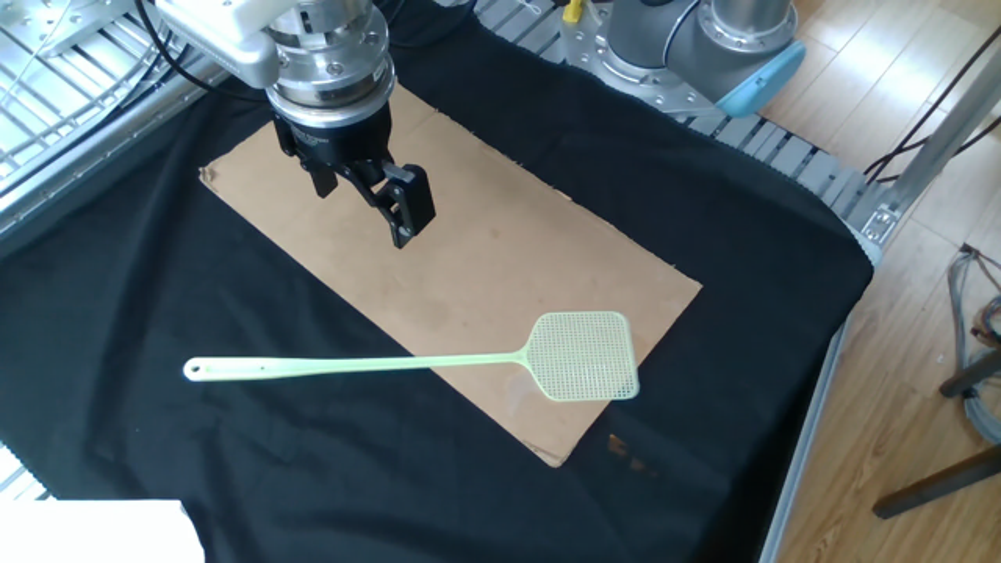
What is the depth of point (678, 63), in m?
0.918
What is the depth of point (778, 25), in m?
0.803
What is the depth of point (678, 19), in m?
0.895
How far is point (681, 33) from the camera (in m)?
0.895
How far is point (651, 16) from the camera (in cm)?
91.5
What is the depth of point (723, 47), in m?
0.836
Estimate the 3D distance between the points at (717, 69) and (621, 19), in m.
0.161
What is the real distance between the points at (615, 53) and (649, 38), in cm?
8.0
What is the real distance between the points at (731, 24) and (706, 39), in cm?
4.3
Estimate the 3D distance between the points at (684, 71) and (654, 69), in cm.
8.1
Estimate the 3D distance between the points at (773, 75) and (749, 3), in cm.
10.4
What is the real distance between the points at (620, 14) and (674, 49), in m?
0.097
